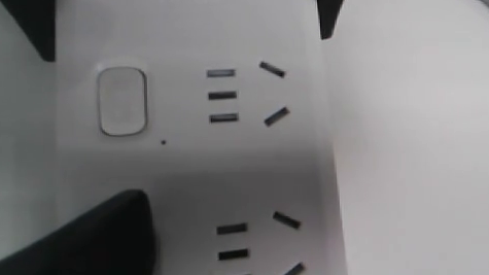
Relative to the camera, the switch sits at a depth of 4.7 inches.
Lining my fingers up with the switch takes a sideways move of 1.9 inches left.
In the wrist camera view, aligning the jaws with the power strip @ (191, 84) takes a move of 1.3 inches left and 1.5 inches up.
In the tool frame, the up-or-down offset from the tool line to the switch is 1.5 inches up.
